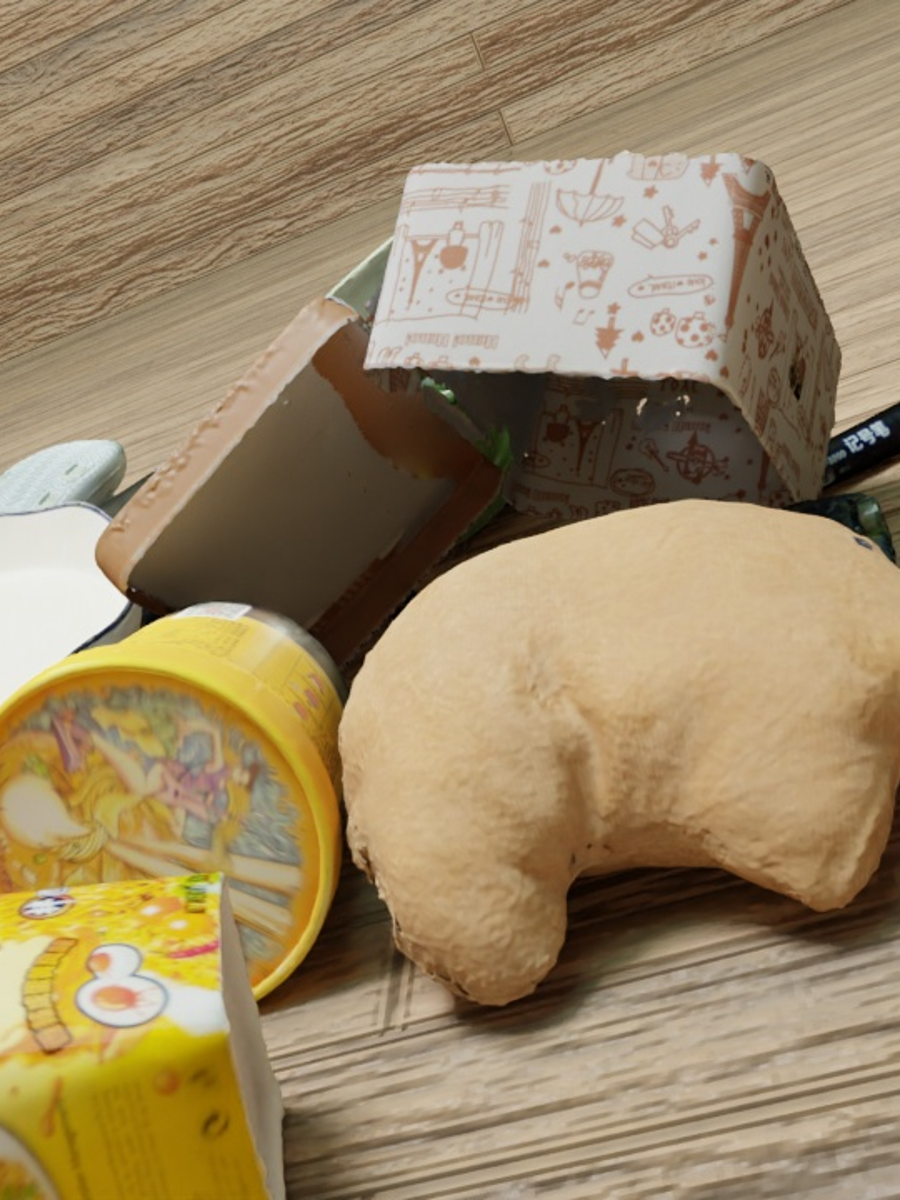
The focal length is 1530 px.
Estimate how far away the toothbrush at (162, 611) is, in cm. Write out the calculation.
Edges: (129, 597), (417, 592)
Actual size across the view ≈ 14.4 cm
Size in pixels = √((417 − 129)² + (597 − 592)²) = 288 px
Depth = focal length × actual size ÷ size in pixels = 1530 × 14.4 ÷ 288 = 76.5 cm
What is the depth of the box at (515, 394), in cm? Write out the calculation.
Edges: (97, 559), (826, 304)
Actual size across the view ≈ 29.4 cm
Size in pixels = √((826 − 97)² + (559 − 304)²) = 772 px
Depth = focal length × actual size ÷ size in pixels = 1530 × 29.4 ÷ 772 = 58.3 cm
